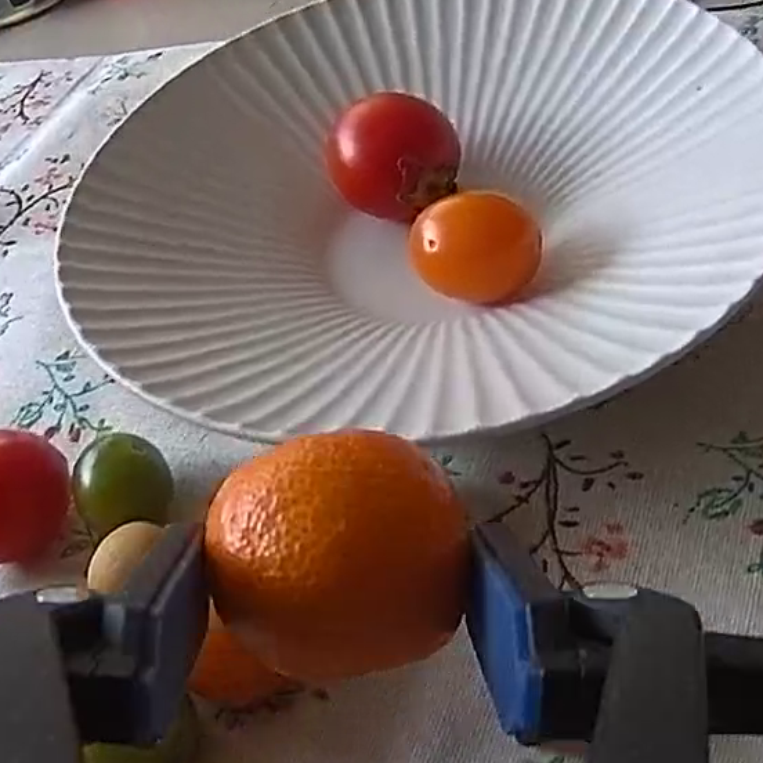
- How broad is the orange tomato seen at 476,249 in mm? Roughly is fine. Digits only.
= 34
- Width of the orange fruit seen at 337,542 greater than 68 mm? True or false?
= False
- Find the distance between the orange tomato seen at 476,249 and the white ribbed bowl seen at 221,279. Measure in mm. Roughly is fine. Digits only.
= 75
